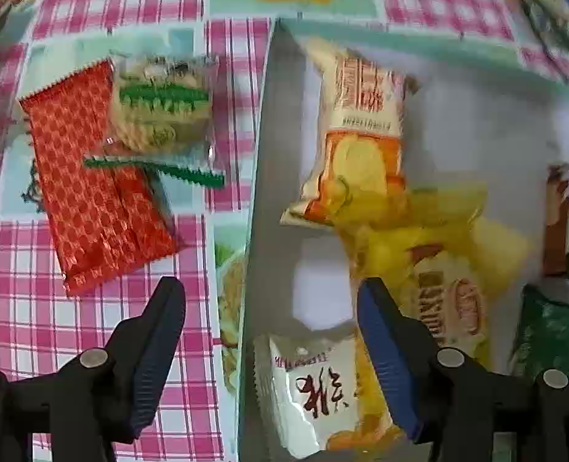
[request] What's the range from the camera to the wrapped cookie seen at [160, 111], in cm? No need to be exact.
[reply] It's about 16 cm away.
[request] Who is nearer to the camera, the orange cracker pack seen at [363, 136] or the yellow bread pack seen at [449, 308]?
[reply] That would be the yellow bread pack.
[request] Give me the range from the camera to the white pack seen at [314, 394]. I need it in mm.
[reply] Looks like 144 mm.
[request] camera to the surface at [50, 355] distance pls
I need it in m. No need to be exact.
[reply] 0.16 m or so.
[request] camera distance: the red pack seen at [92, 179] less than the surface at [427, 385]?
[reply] no
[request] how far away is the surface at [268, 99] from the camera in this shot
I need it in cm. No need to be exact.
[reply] It's roughly 19 cm from the lens.
